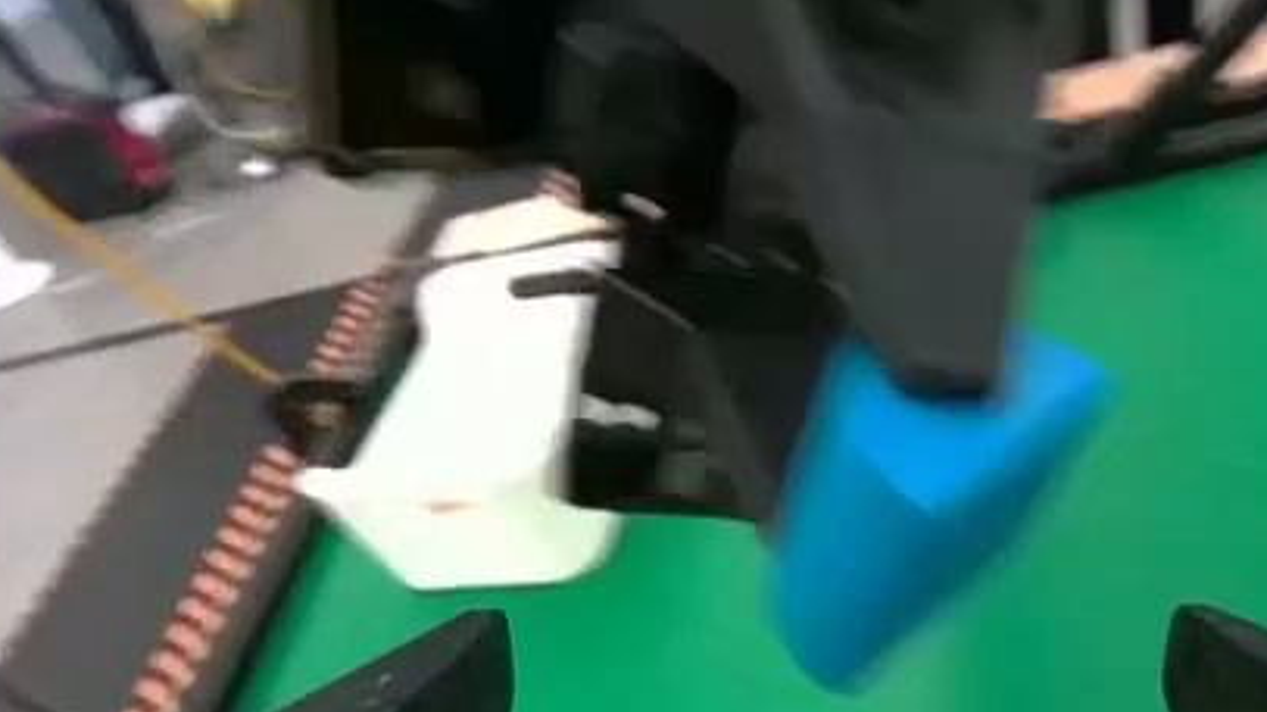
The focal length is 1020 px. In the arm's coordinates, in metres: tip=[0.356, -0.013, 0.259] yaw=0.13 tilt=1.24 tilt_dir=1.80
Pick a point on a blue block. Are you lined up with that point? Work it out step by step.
Blue block: pixel (925, 498)
Going straight down, the gripper lands at: (856, 667)
Error right in the picture ≈ 0.011 m
Error up in the picture ≈ -0.006 m, ignoring height (the point only appears above the landing spot because of the viewpoint)
Picture right, in the arm's axes = (cos(yaw), sin(yaw)) = (cos(0.13), sin(0.13)) = (0.992, 0.130)
Picture up, in the arm's axes = (-sin(yaw), cos(yaw)) = (-0.130, 0.992)
Move = error right · picture right + error up · picture up = 0.011 · (0.992, 0.130) + (-0.006) · (-0.130, 0.992) = (0.012, -0.005) m
Target = tip + move = (0.356, -0.013) + (0.012, -0.005) = (0.368, -0.018) m
Distance to move = √(0.012² + (-0.005)²) = 0.013 m
Lined up (within 0.02 m)? 0.013 < 0.02, so yes
